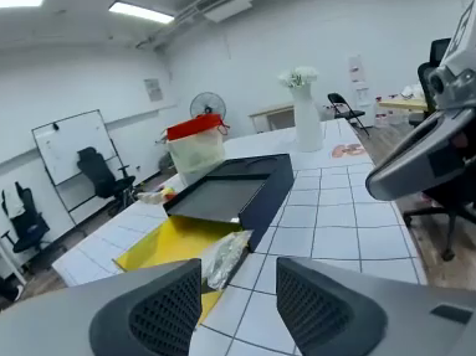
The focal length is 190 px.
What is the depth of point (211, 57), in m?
3.94
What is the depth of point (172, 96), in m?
4.66
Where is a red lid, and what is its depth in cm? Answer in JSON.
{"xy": [208, 120], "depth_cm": 54.3}
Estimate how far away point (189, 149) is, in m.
0.54
